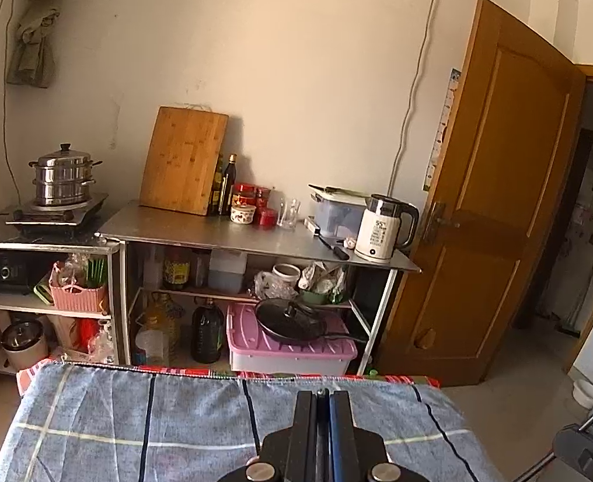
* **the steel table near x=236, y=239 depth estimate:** 1.29m.
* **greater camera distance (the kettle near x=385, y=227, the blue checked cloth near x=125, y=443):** The kettle.
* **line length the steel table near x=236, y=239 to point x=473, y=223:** 1.01m.
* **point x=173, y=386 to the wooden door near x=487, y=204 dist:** 1.47m.
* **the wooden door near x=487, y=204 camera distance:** 1.45m.
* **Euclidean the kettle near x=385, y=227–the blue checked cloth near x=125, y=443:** 1.10m.
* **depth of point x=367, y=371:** 1.51m.
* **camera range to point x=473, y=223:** 1.47m.
